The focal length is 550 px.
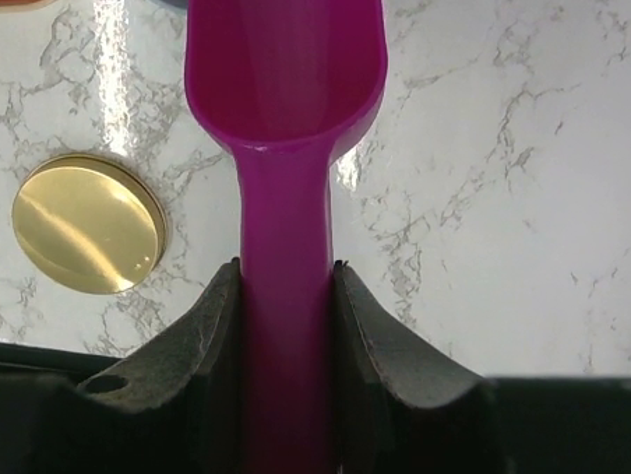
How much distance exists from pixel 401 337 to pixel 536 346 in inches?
10.94

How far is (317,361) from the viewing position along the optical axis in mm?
123

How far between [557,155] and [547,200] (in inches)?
1.00

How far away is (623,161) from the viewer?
276mm

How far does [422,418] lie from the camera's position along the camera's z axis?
0.146ft

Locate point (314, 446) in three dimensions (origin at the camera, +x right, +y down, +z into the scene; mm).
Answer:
(0, 46, 123)

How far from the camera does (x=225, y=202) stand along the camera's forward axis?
0.296 m

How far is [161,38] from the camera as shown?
0.822 feet

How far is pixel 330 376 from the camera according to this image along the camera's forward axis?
12.5 centimetres

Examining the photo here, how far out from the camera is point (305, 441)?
0.402ft

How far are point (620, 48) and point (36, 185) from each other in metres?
0.295

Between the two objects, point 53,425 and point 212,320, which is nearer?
point 53,425

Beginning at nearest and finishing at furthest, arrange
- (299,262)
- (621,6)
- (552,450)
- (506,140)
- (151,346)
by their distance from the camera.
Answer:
(552,450), (151,346), (299,262), (621,6), (506,140)

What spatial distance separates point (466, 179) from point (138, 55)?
17.6 cm

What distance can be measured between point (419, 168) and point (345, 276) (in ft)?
0.537

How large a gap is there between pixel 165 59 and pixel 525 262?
0.221 meters

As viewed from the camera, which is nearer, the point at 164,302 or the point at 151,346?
the point at 151,346

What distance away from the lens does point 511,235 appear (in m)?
0.301

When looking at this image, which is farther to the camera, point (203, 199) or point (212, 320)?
point (203, 199)

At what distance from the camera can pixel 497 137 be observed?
272 millimetres

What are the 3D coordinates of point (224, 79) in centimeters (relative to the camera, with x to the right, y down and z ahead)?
(-2.3, -3.9, 13.2)

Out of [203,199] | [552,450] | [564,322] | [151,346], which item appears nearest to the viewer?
[552,450]

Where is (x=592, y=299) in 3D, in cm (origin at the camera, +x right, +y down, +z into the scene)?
(16.0, 3.6, 32.2)
